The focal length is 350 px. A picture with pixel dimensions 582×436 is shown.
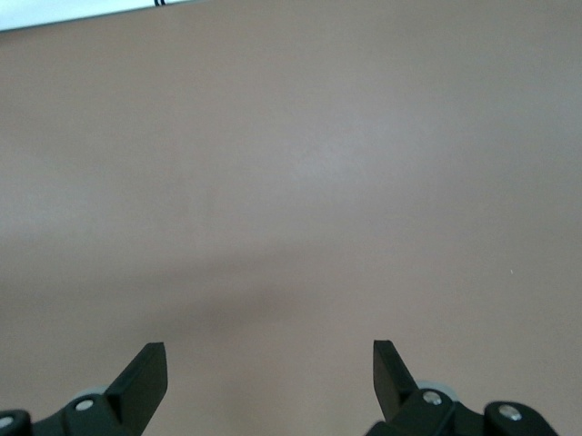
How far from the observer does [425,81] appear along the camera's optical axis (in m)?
0.628

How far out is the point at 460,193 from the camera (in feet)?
2.012

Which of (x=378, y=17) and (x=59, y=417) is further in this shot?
(x=378, y=17)

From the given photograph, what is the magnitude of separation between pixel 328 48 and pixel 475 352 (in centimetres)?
59.5

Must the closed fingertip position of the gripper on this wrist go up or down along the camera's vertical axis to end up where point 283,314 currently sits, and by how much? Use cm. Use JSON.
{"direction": "down", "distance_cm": 10.8}

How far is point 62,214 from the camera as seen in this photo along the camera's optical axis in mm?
632

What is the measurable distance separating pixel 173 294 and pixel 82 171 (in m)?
0.279

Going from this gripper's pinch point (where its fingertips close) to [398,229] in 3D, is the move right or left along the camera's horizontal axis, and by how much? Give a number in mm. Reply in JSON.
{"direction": "right", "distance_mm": 195}

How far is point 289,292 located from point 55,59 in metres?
0.610

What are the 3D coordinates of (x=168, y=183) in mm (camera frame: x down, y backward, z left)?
(-65, -630, 223)

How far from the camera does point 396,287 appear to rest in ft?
2.001

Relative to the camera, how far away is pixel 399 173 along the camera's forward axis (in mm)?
617

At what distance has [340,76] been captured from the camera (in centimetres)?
63.0

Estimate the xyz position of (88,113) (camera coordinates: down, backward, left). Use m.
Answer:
(-0.193, -0.636, 0.373)

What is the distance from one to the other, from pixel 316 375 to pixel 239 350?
0.140 metres

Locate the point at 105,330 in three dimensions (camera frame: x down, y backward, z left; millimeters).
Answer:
(197, -620, 335)

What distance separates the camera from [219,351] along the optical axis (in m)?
0.613

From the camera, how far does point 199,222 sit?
0.629 meters

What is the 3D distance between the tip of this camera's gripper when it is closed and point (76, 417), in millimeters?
83

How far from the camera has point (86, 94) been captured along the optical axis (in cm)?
63.9

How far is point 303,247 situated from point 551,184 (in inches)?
17.78

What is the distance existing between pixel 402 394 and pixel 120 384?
0.304 ft

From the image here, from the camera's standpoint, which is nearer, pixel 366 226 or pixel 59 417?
pixel 59 417

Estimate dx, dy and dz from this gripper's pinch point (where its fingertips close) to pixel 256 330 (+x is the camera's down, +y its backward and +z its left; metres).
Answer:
(0.135, -0.454, 0.053)

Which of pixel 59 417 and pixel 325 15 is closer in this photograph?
pixel 59 417
